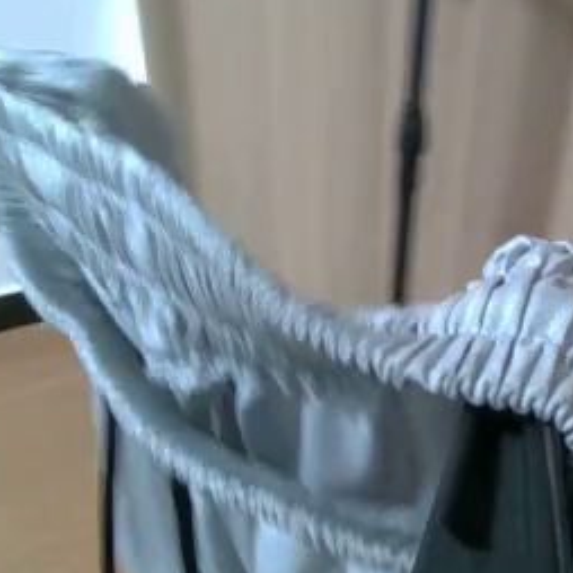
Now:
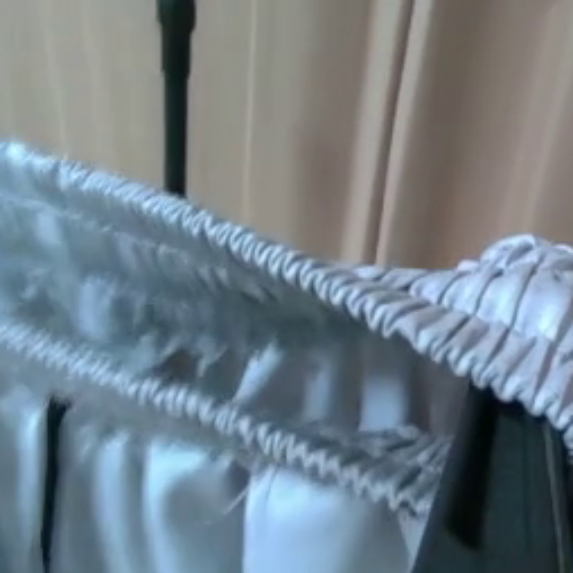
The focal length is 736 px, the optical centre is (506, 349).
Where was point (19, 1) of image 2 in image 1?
[265, 122]
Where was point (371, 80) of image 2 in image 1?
[572, 182]
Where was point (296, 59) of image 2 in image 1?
[507, 168]
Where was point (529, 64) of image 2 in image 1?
out of view
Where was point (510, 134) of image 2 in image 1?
out of view
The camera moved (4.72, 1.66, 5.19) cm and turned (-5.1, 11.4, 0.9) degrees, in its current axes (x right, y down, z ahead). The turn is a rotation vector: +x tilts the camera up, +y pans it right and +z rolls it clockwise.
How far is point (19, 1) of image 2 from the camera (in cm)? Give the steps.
In image 1: (265, 122)
Lens distortion: too large to triangulate
Estimated depth ≈ 95.0 cm
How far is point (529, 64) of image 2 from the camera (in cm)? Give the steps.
In image 1: out of view, so can't triangulate
Estimated depth ≈ 65.0 cm
